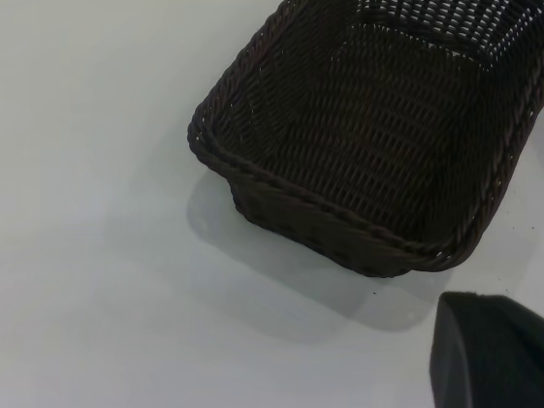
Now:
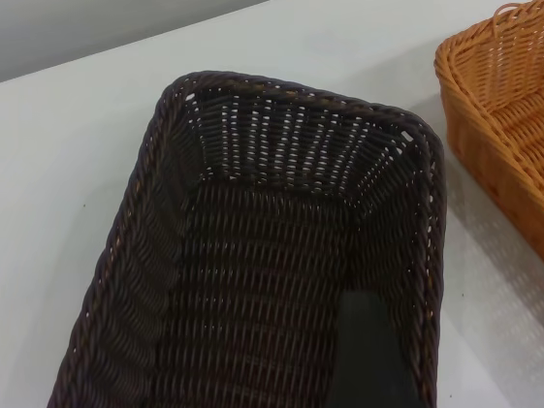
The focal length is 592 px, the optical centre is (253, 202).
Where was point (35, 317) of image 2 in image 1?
[206, 93]
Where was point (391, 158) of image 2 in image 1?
[531, 18]
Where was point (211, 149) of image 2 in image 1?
out of view
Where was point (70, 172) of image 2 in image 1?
[253, 6]
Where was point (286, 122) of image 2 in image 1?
out of view
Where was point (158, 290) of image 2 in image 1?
[307, 81]
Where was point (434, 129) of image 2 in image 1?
out of view
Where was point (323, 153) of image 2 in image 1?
[470, 12]
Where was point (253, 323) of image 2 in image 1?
[377, 126]
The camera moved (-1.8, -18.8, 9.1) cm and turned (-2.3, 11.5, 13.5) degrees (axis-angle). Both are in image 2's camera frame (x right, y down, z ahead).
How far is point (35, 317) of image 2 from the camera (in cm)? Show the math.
Match in image 1: (206, 93)
Lens distortion: small
With the camera's turn undone = (206, 93) rotated by (2.3, -11.5, -13.5) degrees = (54, 92)
Parallax in y = 92 - 317 = -225 px
Pixels from centre = 92 - 202 = -110 px
Depth = (focal length · move down - pixels from centre · move ahead) / parallax = (592 · (-18.8) - (-110) · 9.1) / (-225) = (-11129.6 - (-1001)) / (-225) = -10128.6 / (-225) = 45.0 cm
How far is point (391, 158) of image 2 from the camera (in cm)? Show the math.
Match in image 1: (531, 18)
Lens distortion: small
With the camera's turn undone = (531, 18) rotated by (2.3, -11.5, -13.5) degrees = (351, -40)
Parallax in y = -40 - 158 = -198 px
Pixels from centre = -40 - 202 = -242 px
Depth = (focal length · move down - pixels from centre · move ahead) / parallax = (592 · (-18.8) - (-242) · 9.1) / (-198) = (-11129.6 - (-2202.2)) / (-198) = -8927.4 / (-198) = 45.1 cm
